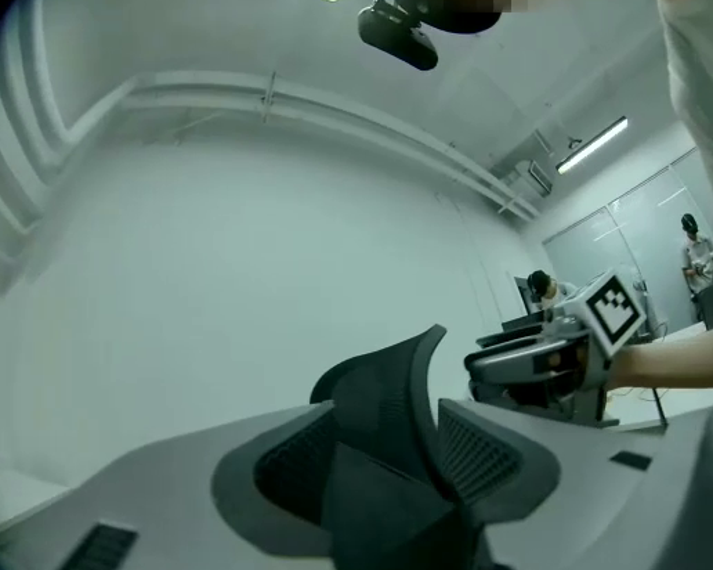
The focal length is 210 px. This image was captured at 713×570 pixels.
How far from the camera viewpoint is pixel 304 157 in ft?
5.09

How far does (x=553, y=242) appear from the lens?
8.819ft

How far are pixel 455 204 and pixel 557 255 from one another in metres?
2.33

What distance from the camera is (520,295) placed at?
2142 mm

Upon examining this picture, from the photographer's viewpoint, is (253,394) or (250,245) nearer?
(253,394)

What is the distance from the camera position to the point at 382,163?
1968 mm

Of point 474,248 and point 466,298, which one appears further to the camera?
point 474,248

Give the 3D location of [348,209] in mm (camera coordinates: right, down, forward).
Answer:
(-62, -549, 1486)

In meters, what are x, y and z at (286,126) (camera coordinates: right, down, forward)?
(-0.653, -1.397, 1.599)

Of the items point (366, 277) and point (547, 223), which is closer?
point (366, 277)

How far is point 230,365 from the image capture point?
81.0 centimetres

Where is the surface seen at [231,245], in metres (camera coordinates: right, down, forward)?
(-0.662, -0.209, 1.037)

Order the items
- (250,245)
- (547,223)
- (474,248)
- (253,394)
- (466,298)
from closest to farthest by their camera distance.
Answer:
(253,394)
(250,245)
(466,298)
(474,248)
(547,223)

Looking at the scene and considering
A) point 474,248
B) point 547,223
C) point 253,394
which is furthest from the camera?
point 547,223

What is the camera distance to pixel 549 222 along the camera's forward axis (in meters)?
2.72

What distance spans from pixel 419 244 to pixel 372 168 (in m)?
0.89

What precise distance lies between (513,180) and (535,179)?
449mm

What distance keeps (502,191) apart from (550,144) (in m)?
1.58

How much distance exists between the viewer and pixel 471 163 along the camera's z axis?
75.94 inches

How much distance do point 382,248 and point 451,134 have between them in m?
2.11

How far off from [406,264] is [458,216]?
49.46 inches

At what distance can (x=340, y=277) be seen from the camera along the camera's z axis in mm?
1220

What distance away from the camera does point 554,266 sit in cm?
267.6
